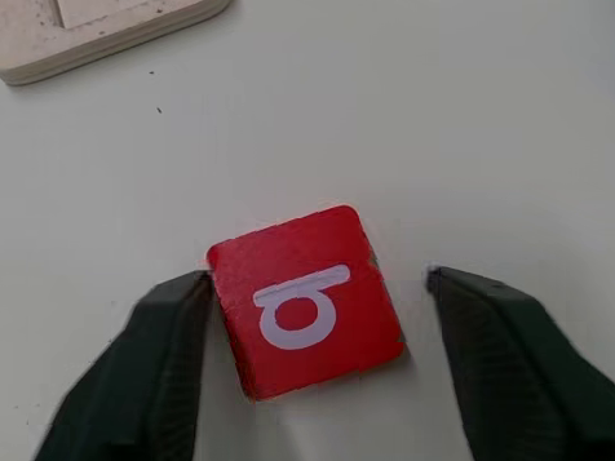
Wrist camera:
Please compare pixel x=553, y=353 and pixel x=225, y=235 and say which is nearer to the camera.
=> Pretty sure it's pixel x=553, y=353.
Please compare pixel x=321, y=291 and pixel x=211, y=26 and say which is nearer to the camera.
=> Pretty sure it's pixel x=321, y=291.
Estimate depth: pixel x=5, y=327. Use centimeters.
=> That's 10 centimeters.
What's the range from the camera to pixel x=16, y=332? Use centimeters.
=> It's roughly 10 centimeters from the lens.
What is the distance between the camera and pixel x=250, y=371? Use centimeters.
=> Pixel x=250, y=371 sits about 9 centimeters away.
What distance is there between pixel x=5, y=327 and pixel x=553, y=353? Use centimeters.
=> ~10 centimeters
